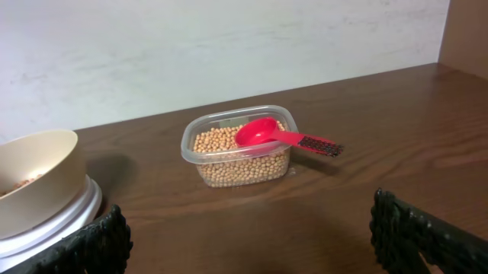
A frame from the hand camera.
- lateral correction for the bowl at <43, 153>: Left
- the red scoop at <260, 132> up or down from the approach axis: Down
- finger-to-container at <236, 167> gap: 0.227 m
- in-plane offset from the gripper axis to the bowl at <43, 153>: Left: 0.304 m, down: 0.108 m
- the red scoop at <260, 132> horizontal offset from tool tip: Right: 0.024 m
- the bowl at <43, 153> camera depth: 0.373 m
